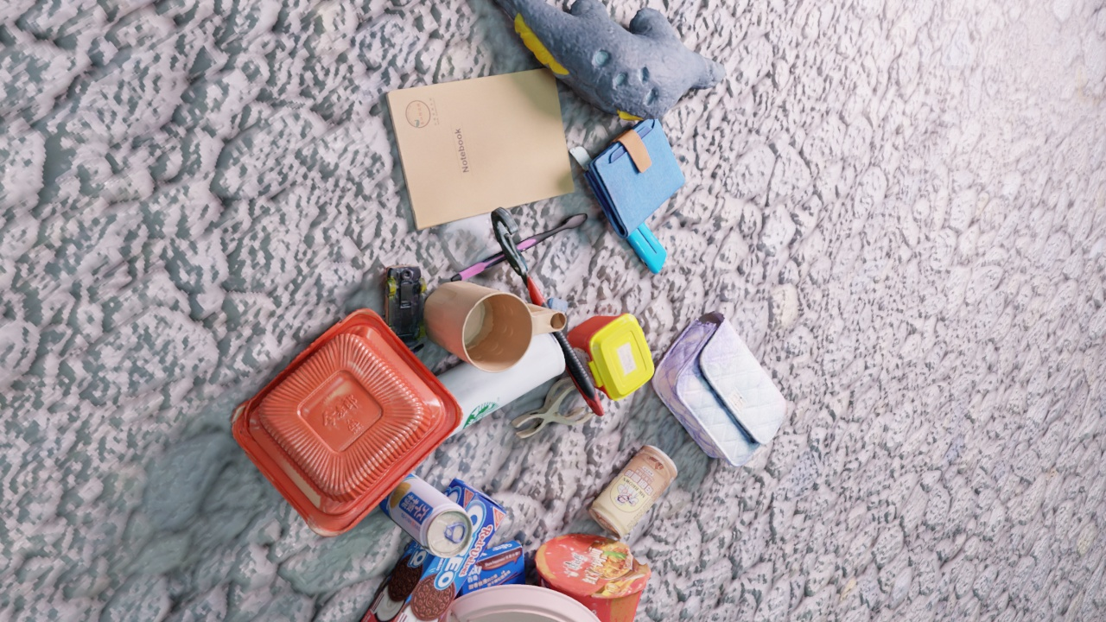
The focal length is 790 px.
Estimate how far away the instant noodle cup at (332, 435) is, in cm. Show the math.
Opposite edges: (270, 482), (416, 354)
Real size across the view ~ 18.7 cm
Size in pixels = sqrt((416 - 270)**2 + (482 - 354)**2) = 194 px
Depth = focal length * real size / size in pixels = 790 * 18.7 / 194 = 76.1 cm
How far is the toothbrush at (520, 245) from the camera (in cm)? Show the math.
Opposite edges: (450, 280), (587, 215)
Real size across the view ~ 17.6 cm
Size in pixels = sqrt((587 - 450)**2 + (280 - 215)**2) = 152 px
Depth = focal length * real size / size in pixels = 790 * 17.6 / 152 = 91.5 cm
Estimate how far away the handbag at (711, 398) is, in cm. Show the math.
Opposite edges: (679, 334), (768, 442)
Real size across the view ~ 18.9 cm
Size in pixels = sqrt((768 - 679)**2 + (442 - 334)**2) = 140 px
Depth = focal length * real size / size in pixels = 790 * 18.9 / 140 = 106.6 cm
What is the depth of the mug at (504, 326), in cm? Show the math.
Opposite edges: (438, 286), (561, 330)
Real size across the view ~ 14.0 cm
Size in pixels = sqrt((561 - 438)**2 + (330 - 286)**2) = 131 px
Depth = focal length * real size / size in pixels = 790 * 14.0 / 131 = 84.4 cm
